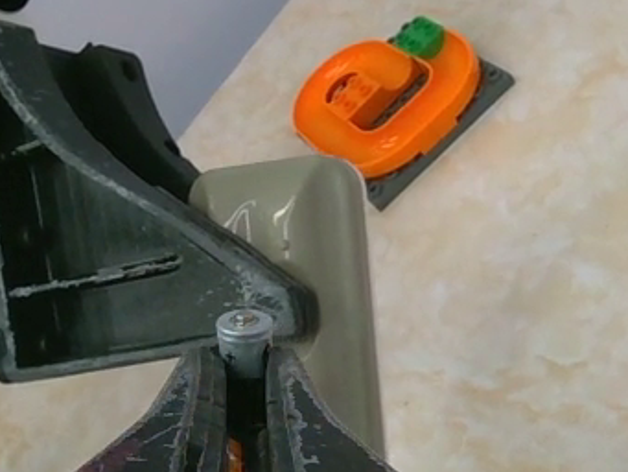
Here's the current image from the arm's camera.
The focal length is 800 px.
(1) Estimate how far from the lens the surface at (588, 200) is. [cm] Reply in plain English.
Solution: The depth is 46.9 cm.
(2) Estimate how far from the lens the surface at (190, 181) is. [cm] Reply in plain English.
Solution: The depth is 23.9 cm.
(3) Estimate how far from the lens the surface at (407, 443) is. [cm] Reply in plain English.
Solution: The depth is 44.6 cm.
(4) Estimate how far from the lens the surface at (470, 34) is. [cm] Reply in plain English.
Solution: The depth is 61.0 cm.
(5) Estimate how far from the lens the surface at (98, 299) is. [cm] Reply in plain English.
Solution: The depth is 21.3 cm.
